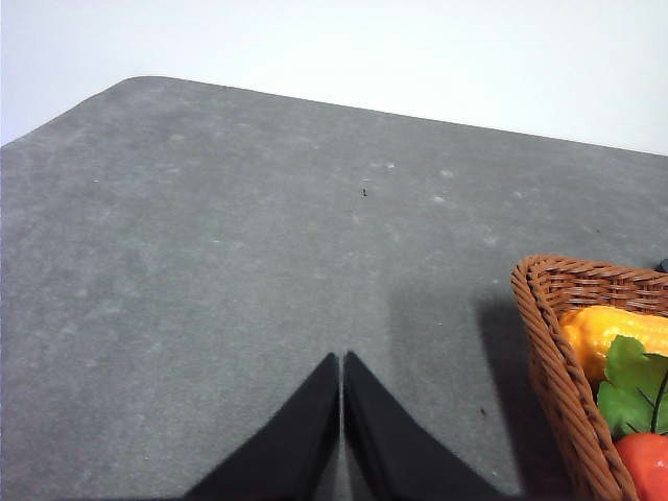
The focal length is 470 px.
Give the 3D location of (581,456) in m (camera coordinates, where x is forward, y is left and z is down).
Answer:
(0.184, -0.090, 0.080)

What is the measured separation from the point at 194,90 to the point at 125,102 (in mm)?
110

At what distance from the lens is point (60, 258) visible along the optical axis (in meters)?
0.33

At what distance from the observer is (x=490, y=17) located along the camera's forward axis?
65.4cm

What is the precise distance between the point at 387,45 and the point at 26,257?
0.54m

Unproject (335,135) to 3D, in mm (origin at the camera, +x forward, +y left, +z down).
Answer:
(610, 15, -148)

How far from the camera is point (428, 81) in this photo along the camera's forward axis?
0.70 m

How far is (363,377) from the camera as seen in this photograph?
112 millimetres

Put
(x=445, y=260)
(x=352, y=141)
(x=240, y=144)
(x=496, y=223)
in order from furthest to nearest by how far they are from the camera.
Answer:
(x=352, y=141)
(x=240, y=144)
(x=496, y=223)
(x=445, y=260)

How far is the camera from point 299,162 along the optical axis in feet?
1.72

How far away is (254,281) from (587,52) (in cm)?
60.4

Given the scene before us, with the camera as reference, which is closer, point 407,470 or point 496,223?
point 407,470

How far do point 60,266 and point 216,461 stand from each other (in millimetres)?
186

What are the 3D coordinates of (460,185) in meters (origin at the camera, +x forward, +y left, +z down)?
(0.537, -0.128, -0.073)

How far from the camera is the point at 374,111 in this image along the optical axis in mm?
725

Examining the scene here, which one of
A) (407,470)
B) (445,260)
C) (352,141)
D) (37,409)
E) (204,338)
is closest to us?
(407,470)

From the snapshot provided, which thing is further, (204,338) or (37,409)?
(204,338)

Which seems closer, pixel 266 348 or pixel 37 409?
pixel 37 409

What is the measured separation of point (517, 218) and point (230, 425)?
14.18 inches

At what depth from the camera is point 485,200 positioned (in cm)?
51.1

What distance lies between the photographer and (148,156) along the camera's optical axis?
0.48m

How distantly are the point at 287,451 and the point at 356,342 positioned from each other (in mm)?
226

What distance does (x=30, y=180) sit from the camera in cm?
40.7
